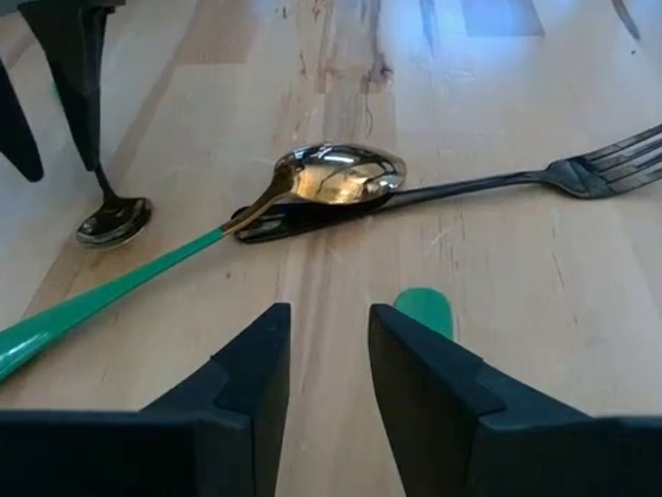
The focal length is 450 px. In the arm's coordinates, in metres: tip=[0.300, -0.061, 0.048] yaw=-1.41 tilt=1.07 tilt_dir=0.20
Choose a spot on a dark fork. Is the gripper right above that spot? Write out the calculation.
Dark fork: at (619, 168)
Spot straight below the gripper: (321, 408)
Error right in the picture ≈ 0.135 m
Error up in the picture ≈ 0.096 m
Picture right, in the arm's axes = (cos(yaw), sin(yaw)) = (cos(-1.41), sin(-1.41)) = (0.160, -0.987)
Picture up, in the arm's axes = (-sin(yaw), cos(yaw)) = (0.987, 0.160)
Move = error right * picture right + error up * picture up = 0.135 * (0.160, -0.987) + 0.096 * (0.987, 0.160) = (0.116, -0.118) m
New position = tip + move = (0.300, -0.061) + (0.116, -0.118) = (0.416, -0.179) m
Distance to move = sqrt(0.116^2 + (-0.118)^2) = 0.165 m
Lined up (within 0.02 m)? 0.165 >= 0.02, so no
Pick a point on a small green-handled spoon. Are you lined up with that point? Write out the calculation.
Small green-handled spoon: at (327, 173)
Spot straight below the gripper: (321, 408)
Error right in the picture ≈ 0.009 m
Error up in the picture ≈ 0.093 m
Picture right, in the arm's axes = (cos(yaw), sin(yaw)) = (cos(-1.41), sin(-1.41)) = (0.160, -0.987)
Picture up, in the arm's axes = (-sin(yaw), cos(yaw)) = (0.987, 0.160)
Move = error right * picture right + error up * picture up = 0.009 * (0.160, -0.987) + 0.093 * (0.987, 0.160) = (0.093, 0.006) m
New position = tip + move = (0.300, -0.061) + (0.093, 0.006) = (0.393, -0.055) m
Distance to move = sqrt(0.093^2 + 0.006^2) = 0.093 m
Lined up (within 0.02 m)? 0.093 >= 0.02, so no
